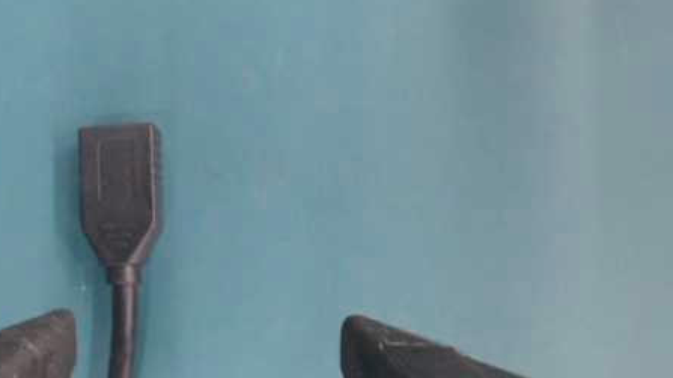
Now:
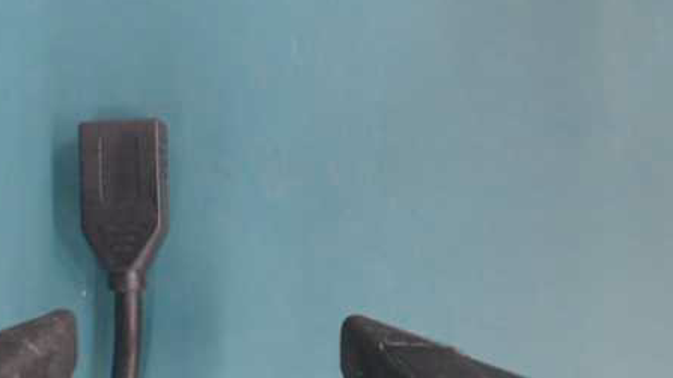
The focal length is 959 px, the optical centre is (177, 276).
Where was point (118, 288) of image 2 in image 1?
[115, 281]
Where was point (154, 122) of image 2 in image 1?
[148, 127]
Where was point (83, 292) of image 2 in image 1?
[82, 287]
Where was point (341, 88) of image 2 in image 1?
[327, 94]
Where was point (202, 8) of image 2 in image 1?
[196, 20]
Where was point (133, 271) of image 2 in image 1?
[129, 266]
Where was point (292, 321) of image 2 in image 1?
[282, 315]
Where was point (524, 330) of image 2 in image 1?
[503, 322]
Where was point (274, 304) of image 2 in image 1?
[265, 299]
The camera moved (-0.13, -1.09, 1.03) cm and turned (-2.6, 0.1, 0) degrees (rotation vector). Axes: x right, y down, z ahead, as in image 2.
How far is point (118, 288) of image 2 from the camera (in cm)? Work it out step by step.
In image 1: (115, 281)
Lens distortion: small
Without the rotation = (115, 281) rotated by (2.6, -0.1, 0) degrees = (113, 237)
Shift in y = 237 - 288 = -51 px
Pixels from centre = 237 - 276 = -39 px
Depth = (focal length · move down - pixels from centre · move ahead) / shift = (959 · (-1.09) - (-39) · 1.03) / (-51) = (-1045.31 - (-40.17)) / (-51) = -1005.14 / (-51) = 19.7 cm
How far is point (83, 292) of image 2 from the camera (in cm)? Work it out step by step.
In image 1: (82, 287)
Lens distortion: small
Without the rotation = (82, 287) rotated by (2.6, -0.1, 0) degrees = (80, 243)
Shift in y = 243 - 292 = -49 px
Pixels from centre = 243 - 276 = -33 px
Depth = (focal length · move down - pixels from centre · move ahead) / shift = (959 · (-1.09) - (-33) · 1.03) / (-49) = (-1045.31 - (-33.99)) / (-49) = -1011.32 / (-49) = 20.6 cm
